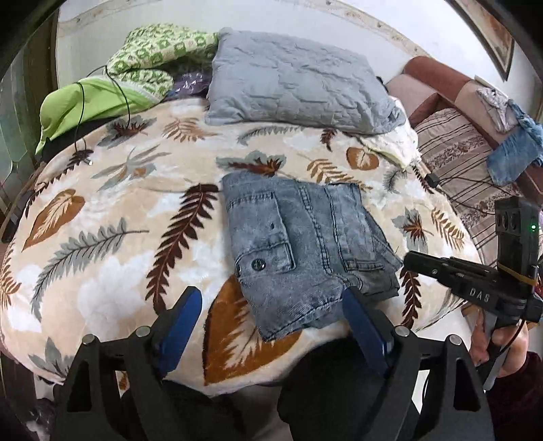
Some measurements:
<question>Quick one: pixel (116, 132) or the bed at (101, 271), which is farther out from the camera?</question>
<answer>pixel (116, 132)</answer>
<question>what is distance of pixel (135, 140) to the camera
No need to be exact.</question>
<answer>approximately 40 centimetres</answer>
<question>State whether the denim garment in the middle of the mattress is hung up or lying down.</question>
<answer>It is lying down, bunched up on the sheet.</answer>
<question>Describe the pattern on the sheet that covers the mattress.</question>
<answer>The sheet is cream with a leaf print in brown, grey and orange tones.</answer>
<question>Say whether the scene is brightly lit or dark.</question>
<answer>The scene is brightly lit.</answer>
